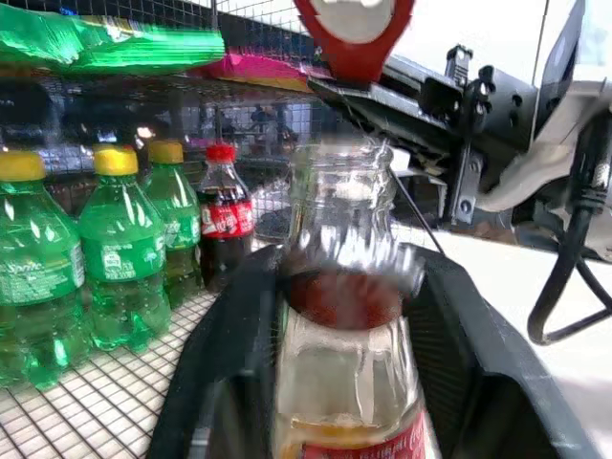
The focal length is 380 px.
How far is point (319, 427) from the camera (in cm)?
9.4
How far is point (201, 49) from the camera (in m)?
0.197
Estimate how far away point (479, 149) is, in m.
0.162
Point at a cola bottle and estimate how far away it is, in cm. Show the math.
Position in the image: (226, 207)
Edge pixels: (202, 219), (252, 217)
Size in the image = sqrt((252 - 202)^2 + (219 - 217)^2) = 50 px
Real size: about 5.8 cm
Distance = focal length * real size / size in the image = 380 * 5.8 / 50 = 44.1 cm
